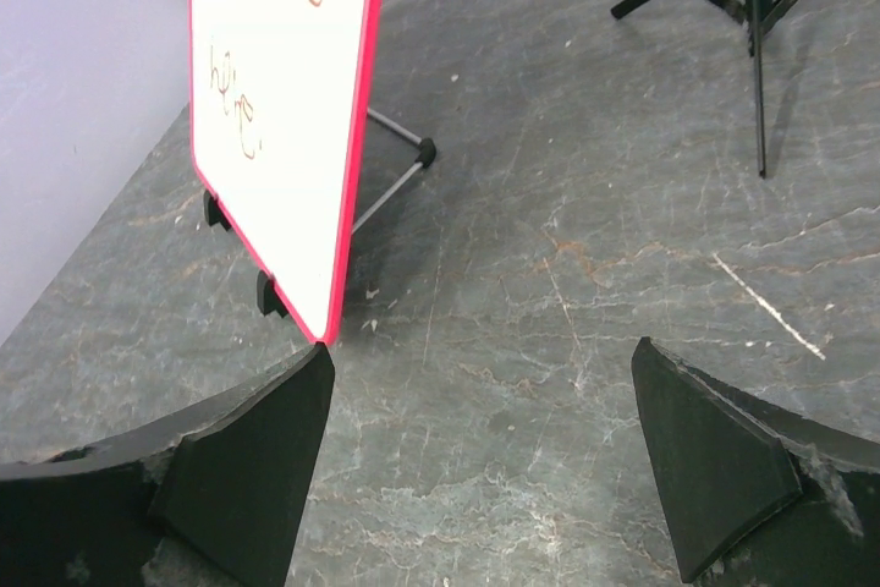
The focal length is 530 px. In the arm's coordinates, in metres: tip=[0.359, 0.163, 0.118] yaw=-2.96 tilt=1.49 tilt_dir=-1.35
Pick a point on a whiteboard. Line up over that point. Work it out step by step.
Whiteboard: at (282, 51)
Going straight down, the gripper lands at: (590, 459)
Error right in the picture ≈ -0.121 m
Error up in the picture ≈ 0.213 m
Picture right, in the arm's axes = (cos(yaw), sin(yaw)) = (cos(-2.96), sin(-2.96)) = (-0.984, -0.181)
Picture up, in the arm's axes = (-sin(yaw), cos(yaw)) = (0.181, -0.984)
Move = error right * picture right + error up * picture up = -0.121 * (-0.984, -0.181) + 0.213 * (0.181, -0.984) = (0.158, -0.188) m
Target = tip + move = (0.359, 0.163) + (0.158, -0.188) = (0.517, -0.025) m
Length of the move = sqrt(0.158^2 + (-0.188)^2) = 0.246 m
Lined up to begin with (within 0.02 m)? 0.246 >= 0.02, so no
